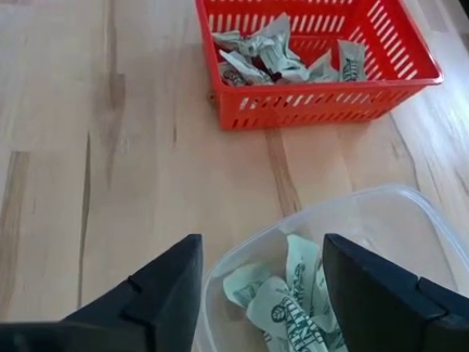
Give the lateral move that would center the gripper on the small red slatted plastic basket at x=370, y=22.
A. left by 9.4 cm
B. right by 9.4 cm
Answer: B
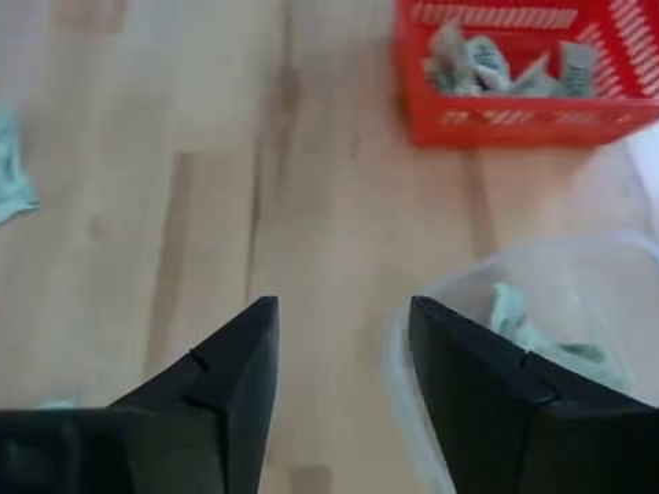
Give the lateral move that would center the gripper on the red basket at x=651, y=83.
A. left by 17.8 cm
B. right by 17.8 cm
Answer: B
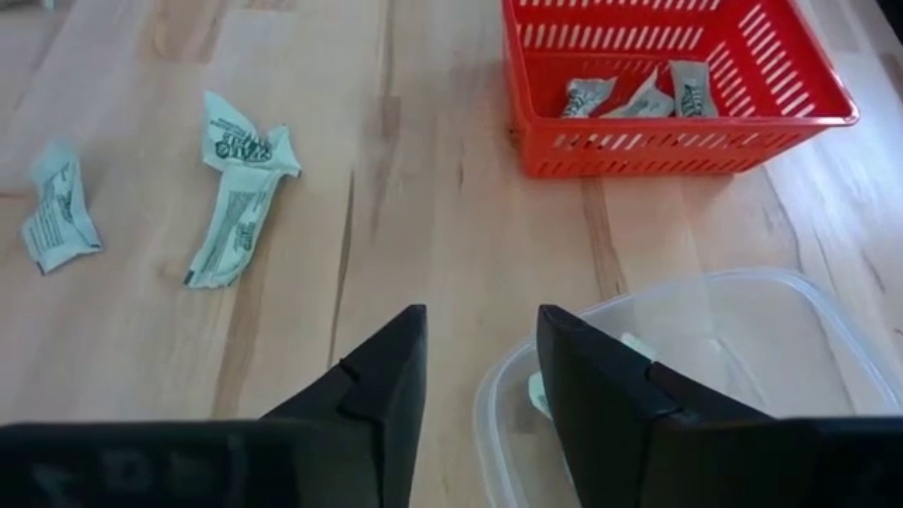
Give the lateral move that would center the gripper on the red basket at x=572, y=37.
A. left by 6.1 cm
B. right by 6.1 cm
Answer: B
